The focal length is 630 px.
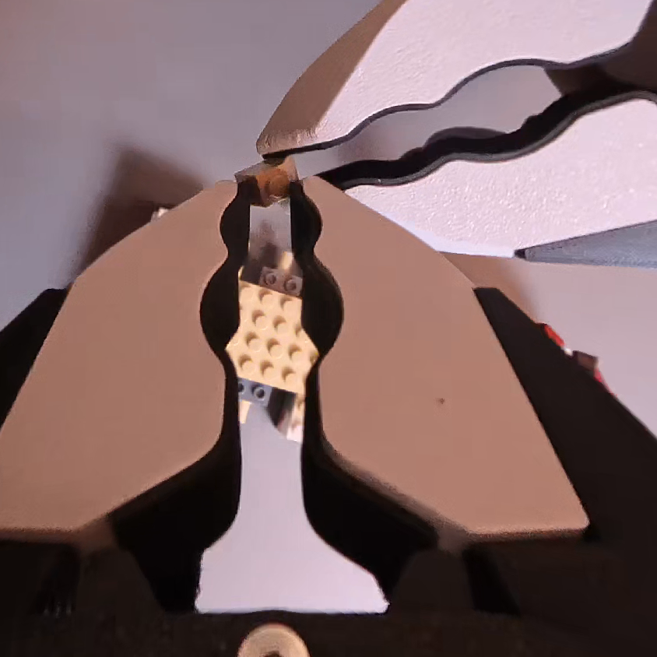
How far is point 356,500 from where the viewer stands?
7.4 centimetres

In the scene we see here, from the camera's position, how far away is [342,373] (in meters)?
0.08

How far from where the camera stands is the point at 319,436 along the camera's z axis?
76 mm

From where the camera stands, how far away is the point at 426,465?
0.07 metres

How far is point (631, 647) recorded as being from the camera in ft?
0.20

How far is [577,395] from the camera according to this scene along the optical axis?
0.275 ft

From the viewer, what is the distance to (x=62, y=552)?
0.211ft

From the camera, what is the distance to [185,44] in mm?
226

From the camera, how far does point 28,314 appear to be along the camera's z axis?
0.09 m
